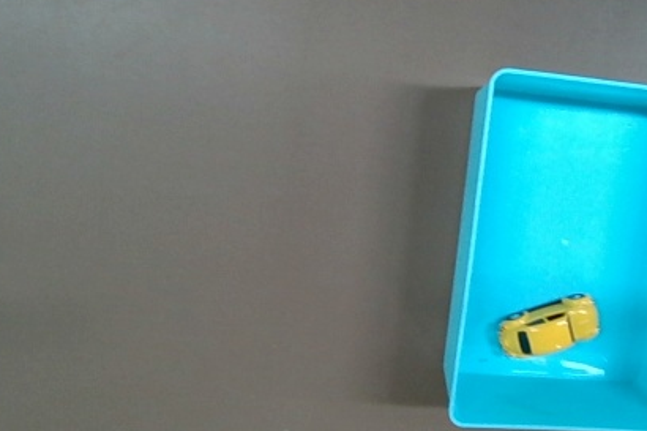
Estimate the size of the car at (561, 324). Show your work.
Physical size ≈ 10.8 cm
Opposite edges: (500, 345), (599, 312)
Size in the image = sqrt((599 - 500)^2 + (345 - 312)^2) = 104 px
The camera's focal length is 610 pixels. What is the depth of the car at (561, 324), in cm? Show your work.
Distance = focal length * physical size / size in the image = 610 * 10.8 / 104 = 63.3 cm
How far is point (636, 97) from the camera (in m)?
0.567
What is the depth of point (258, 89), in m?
0.585
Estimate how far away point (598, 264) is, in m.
0.651
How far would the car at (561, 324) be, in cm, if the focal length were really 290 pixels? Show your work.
Distance = focal length * physical size / size in the image = 290 * 10.8 / 104 = 30.1 cm
